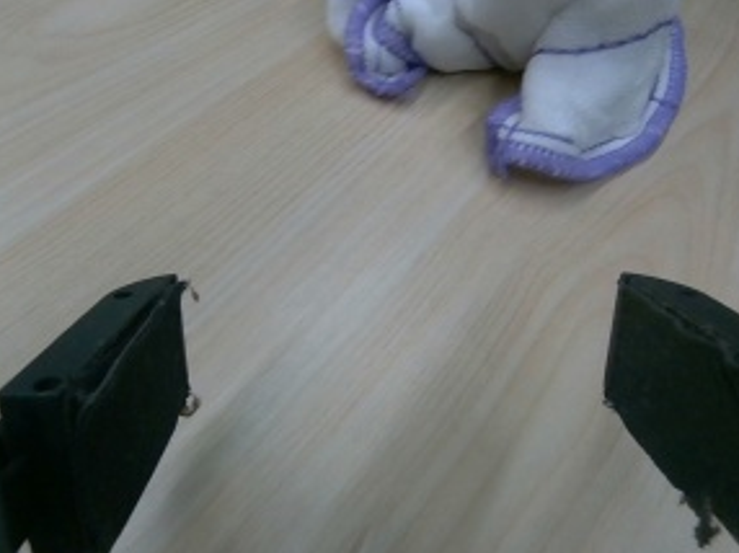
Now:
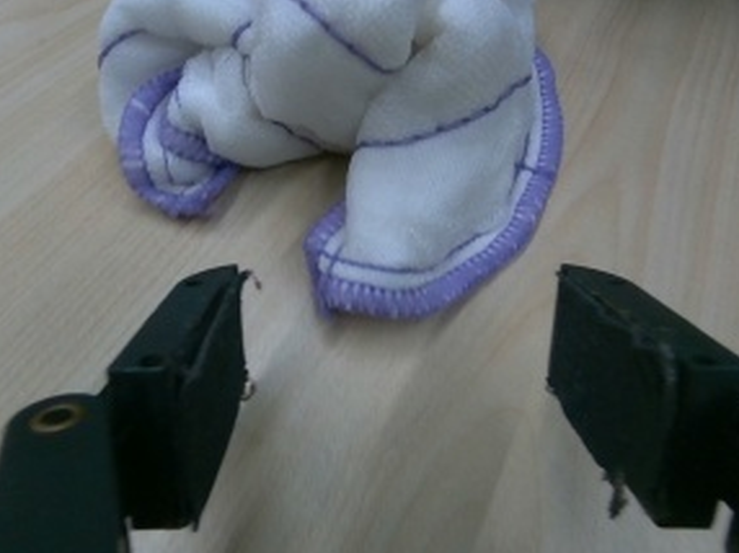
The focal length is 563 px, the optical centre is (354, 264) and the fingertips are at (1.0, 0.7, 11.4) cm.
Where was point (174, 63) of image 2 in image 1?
out of view
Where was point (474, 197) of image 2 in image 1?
[620, 102]
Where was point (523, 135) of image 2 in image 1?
[655, 73]
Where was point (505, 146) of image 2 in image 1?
[647, 70]
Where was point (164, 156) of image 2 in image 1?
[377, 48]
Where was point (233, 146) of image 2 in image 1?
[435, 45]
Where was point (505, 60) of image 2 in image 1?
out of view
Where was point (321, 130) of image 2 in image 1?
[505, 40]
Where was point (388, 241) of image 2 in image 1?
[559, 117]
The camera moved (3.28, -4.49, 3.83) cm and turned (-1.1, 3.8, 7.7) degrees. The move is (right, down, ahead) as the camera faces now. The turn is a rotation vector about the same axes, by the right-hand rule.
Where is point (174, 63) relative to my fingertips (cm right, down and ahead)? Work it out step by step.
Same point in image 1: out of view, so can't triangulate
Depth by eye: about 14.3 cm
Right of the camera = (x - centre x) * depth / focal length = (174 - 354) * 14.3 / 563 = -4.6 cm
Down from the camera = (y - centre y) * depth / focal length = (63 - 264) * 14.3 / 563 = -5.1 cm
Offset = (right, down, depth) - fingertips = (-4.6, -5.1, 14.3) - (1.0, 0.7, 11.4) = (-5.6, -5.8, 2.9) cm
Is that point where the fingertips would close? no
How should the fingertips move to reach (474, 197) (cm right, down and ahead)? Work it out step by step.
Same point in image 1: (620, 102)
Lens distortion: small
Corrected for the turn = (620, 102) rotated by (1.1, -3.8, -7.7) degrees = (553, 64)
Disparity in y = 64 - 197 = -133 px
Pixels from centre = 64 - 264 = -200 px
Depth = (focal length * move down - pixels from centre * move ahead) / disparity = (563 * (-4.49) - (-200) * 3.83) / (-133) = (-2527.87 - (-766)) / (-133) = -1761.87 / (-133) = 13.2 cm
Right of the camera = (x - centre x) * depth / focal length = (474 - 354) * 13.2 / 563 = 2.8 cm
Down from the camera = (y - centre y) * depth / focal length = (197 - 264) * 13.2 / 563 = -1.6 cm
Offset = (right, down, depth) - fingertips = (2.8, -1.6, 13.2) - (1.0, 0.7, 11.4) = (1.8, -2.3, 1.8) cm
Is that point where the fingertips would close? no
